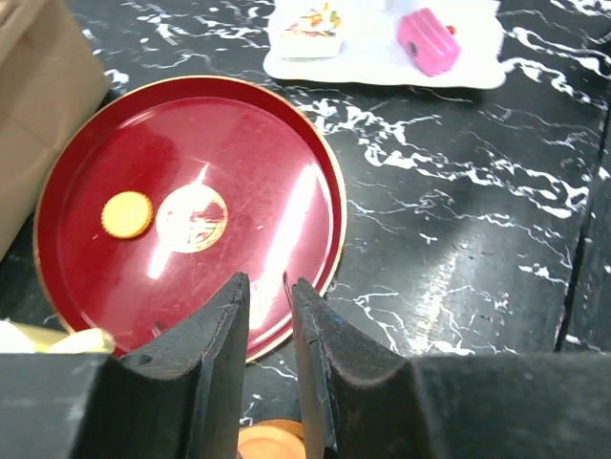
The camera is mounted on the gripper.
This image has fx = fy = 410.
Q: Pick the farther one: the surface at (251, 276) or the surface at (343, 49).
[A] the surface at (251, 276) [B] the surface at (343, 49)
A: [B]
Q: How far from the surface at (193, 177) is the surface at (343, 49)?
[A] 8.5 inches [B] 17.2 inches [C] 4.2 inches
A: [A]
Q: Please give distance of the surface at (478, 80) from the surface at (251, 276).
[A] 7.5 inches [B] 12.0 inches
A: [B]
Q: Quick check: how far is the surface at (145, 266) from the surface at (403, 247)?
[A] 14.7 inches [B] 4.5 inches [C] 9.9 inches [D] 6.7 inches
A: [C]
Q: Is the surface at (193, 177) in excess of 20 inches from the lens?
[A] No [B] Yes
A: [A]
